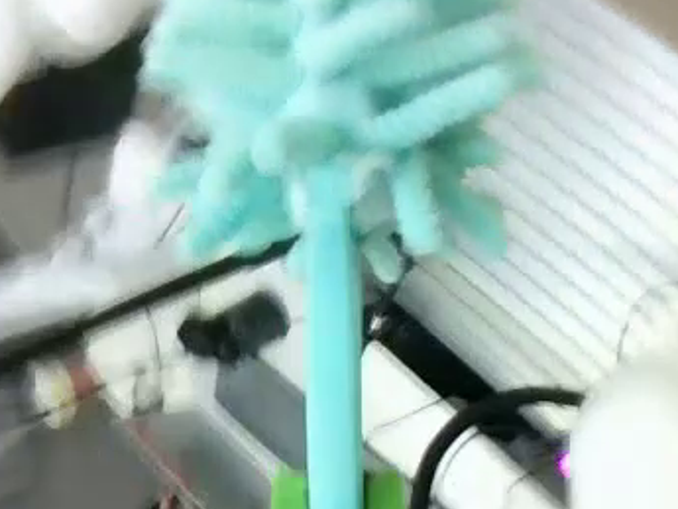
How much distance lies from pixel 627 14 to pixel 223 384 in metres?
0.83

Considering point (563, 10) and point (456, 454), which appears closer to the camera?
point (563, 10)

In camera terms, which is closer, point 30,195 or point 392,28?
point 392,28

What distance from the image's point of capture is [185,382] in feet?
3.91

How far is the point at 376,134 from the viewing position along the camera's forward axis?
0.13 metres

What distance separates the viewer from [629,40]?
2.255ft

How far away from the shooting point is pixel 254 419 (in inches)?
43.15

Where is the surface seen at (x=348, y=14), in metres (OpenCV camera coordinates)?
(0.002, -0.045, 0.129)

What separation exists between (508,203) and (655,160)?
7.66 inches

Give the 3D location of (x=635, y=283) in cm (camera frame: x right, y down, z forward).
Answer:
(33.7, 2.6, 75.9)

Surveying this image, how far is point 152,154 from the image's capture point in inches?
43.30

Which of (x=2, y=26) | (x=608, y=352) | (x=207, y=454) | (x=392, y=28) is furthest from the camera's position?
(x=207, y=454)

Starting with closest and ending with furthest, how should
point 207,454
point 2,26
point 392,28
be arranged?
point 392,28 < point 2,26 < point 207,454

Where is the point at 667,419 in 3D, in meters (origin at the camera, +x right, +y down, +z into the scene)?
(0.195, 0.092, 0.380)

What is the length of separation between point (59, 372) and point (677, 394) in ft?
3.96

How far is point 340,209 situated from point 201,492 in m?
0.93

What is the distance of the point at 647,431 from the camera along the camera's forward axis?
0.38 m

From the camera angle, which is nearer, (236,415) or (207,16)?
(207,16)

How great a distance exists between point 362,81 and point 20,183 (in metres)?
3.64

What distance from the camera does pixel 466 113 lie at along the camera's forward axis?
5.12 inches

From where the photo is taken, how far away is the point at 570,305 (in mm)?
821

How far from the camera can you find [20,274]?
110.2cm

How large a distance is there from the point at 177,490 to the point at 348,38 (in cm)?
93.3
